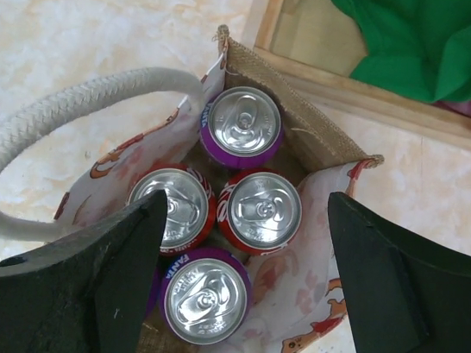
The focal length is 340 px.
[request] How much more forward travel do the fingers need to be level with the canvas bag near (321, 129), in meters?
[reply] approx. 0.08 m
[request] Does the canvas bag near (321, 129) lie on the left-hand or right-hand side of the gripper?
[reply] right
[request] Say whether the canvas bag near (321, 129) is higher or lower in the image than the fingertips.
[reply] higher
